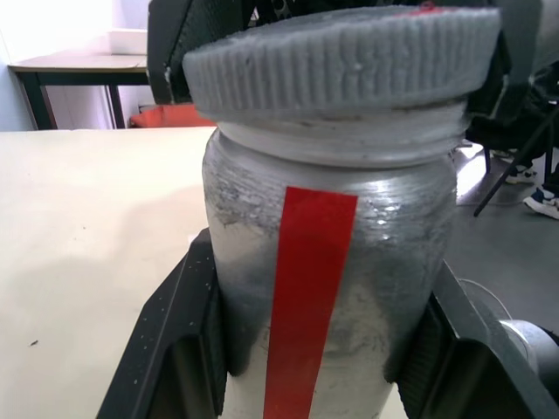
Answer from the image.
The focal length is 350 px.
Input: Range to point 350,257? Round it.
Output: 0.05 m
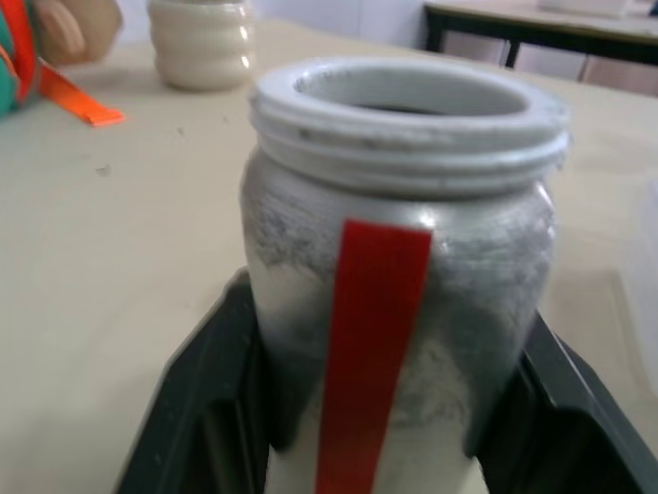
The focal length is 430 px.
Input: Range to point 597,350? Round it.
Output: 0.16 m
